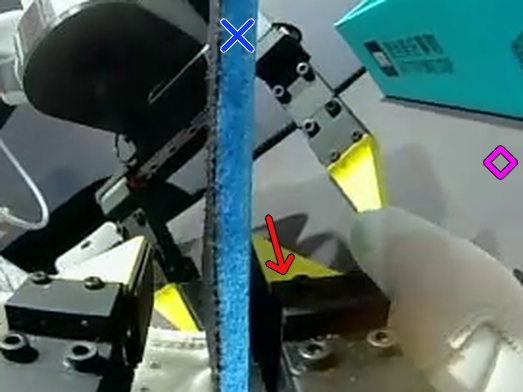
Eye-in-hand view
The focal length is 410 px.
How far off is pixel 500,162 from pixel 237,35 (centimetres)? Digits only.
28.7

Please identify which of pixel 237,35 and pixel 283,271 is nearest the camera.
pixel 237,35

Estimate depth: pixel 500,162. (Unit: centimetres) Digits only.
27.6

